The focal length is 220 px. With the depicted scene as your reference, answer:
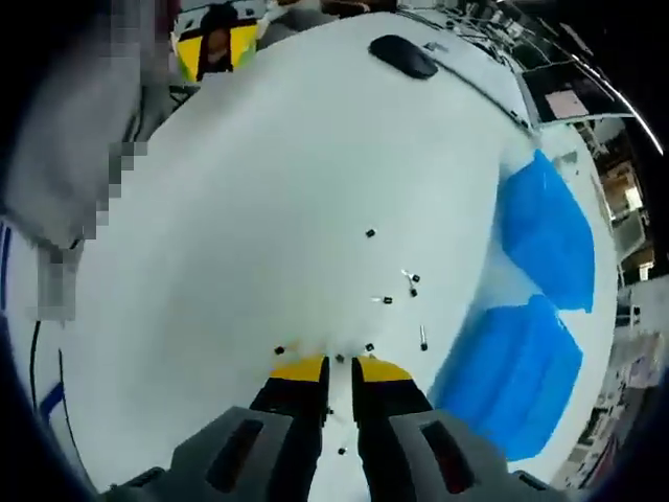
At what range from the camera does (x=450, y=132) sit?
188 millimetres

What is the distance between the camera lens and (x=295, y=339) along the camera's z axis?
126 mm

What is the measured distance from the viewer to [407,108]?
18.5cm

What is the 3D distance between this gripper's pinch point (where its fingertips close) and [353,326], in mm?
11

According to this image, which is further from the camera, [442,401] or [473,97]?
[473,97]

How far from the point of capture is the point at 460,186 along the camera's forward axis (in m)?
0.172

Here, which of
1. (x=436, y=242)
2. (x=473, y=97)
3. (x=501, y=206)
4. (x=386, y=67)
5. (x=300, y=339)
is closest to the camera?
(x=300, y=339)

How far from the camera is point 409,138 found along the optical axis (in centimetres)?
17.4

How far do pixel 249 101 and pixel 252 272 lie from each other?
0.160m

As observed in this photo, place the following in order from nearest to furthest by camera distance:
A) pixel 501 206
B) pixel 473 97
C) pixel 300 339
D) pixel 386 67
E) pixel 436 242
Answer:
pixel 300 339 → pixel 436 242 → pixel 501 206 → pixel 386 67 → pixel 473 97

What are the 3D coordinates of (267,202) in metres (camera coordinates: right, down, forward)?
(-0.050, -0.034, 0.141)

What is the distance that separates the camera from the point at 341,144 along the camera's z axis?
0.160 metres

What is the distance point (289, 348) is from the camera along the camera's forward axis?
4.87 inches

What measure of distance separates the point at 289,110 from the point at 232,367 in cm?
20.6

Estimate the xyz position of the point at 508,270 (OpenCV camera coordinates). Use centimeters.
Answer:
(15.8, 1.7, 16.4)

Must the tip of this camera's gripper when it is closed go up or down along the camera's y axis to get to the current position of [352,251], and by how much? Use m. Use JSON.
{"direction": "up", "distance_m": 0.056}

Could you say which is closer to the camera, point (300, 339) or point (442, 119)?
point (300, 339)

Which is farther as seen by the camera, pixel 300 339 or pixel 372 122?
pixel 372 122

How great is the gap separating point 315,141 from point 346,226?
7.5cm

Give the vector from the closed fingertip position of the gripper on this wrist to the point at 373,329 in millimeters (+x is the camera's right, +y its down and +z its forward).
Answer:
(10, -6, 7)

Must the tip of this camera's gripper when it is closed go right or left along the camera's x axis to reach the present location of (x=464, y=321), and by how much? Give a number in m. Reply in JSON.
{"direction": "right", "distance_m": 0.084}

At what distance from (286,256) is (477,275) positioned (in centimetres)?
14.8

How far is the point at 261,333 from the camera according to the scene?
4.85 inches

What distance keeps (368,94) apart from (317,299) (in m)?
0.200

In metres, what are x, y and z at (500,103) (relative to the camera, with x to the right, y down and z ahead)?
(0.263, -0.248, 0.227)

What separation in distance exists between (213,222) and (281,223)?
4.9 centimetres

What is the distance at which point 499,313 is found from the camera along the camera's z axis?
5.29 inches
